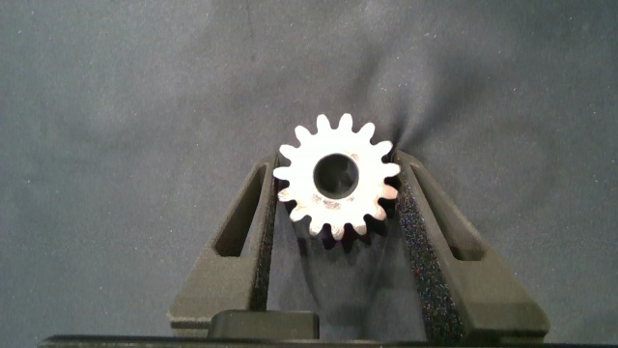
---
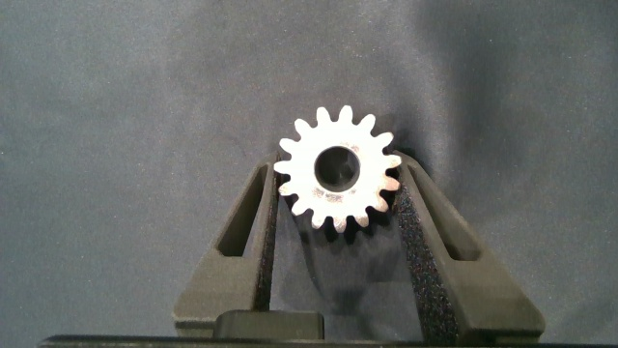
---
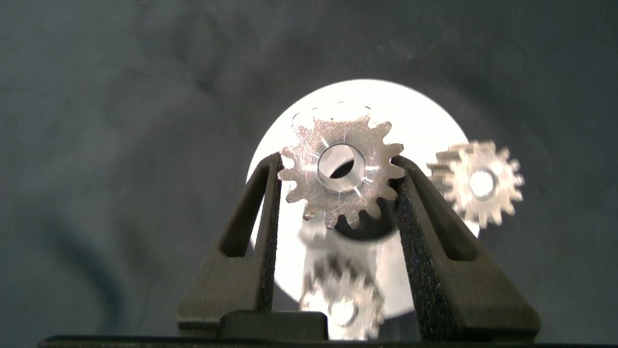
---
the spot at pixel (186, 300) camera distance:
7 centimetres.
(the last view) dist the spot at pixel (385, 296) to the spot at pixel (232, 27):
18 centimetres.
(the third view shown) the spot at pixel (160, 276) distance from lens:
18 centimetres.
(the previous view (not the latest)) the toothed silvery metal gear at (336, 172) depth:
12 centimetres.
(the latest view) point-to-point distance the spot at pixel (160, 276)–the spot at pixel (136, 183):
6 centimetres.
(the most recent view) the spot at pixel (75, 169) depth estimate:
18 centimetres.
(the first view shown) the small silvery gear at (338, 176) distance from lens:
12 centimetres.
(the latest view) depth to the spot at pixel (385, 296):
18 centimetres.
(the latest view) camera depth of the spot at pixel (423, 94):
19 centimetres.
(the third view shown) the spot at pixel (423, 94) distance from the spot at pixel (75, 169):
21 centimetres.
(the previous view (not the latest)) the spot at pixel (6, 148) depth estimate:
14 centimetres.
